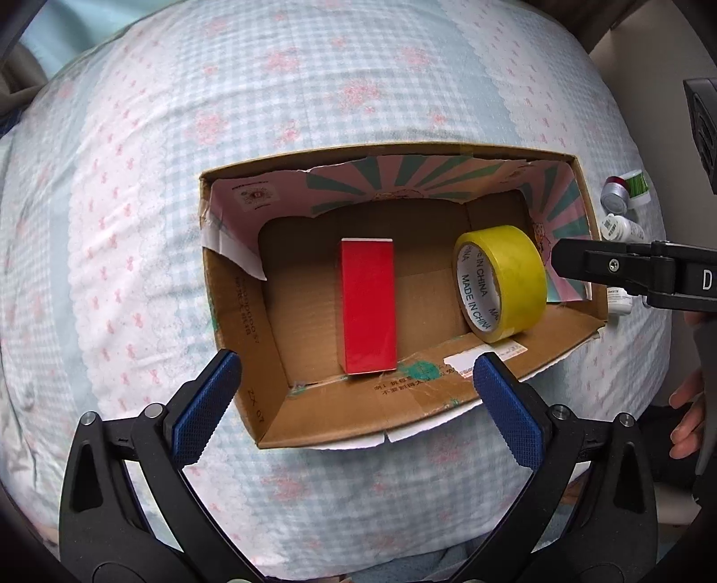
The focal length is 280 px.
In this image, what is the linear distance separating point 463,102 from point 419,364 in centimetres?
30.2

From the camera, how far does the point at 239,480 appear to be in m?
0.22

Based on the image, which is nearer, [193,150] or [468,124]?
[193,150]

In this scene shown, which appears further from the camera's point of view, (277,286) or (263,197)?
(277,286)

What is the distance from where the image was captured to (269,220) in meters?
0.23

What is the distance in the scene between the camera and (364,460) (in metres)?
0.24

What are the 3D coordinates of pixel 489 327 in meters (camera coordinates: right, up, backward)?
(0.115, -0.046, -0.220)

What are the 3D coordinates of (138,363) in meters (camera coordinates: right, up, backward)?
(-0.235, -0.095, -0.212)

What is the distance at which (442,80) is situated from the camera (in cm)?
27.3

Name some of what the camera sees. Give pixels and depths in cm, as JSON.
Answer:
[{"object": "cardboard box", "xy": [452, 399], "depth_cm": 15.9}]

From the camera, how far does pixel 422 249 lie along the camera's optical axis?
257 millimetres

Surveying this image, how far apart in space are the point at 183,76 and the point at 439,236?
0.38 meters

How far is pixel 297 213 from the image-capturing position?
0.23 m

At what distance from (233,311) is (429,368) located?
0.493ft

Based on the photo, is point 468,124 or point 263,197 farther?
point 468,124

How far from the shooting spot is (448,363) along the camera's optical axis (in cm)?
20.4

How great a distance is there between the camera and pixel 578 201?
19.5cm

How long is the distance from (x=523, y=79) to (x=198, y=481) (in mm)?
710
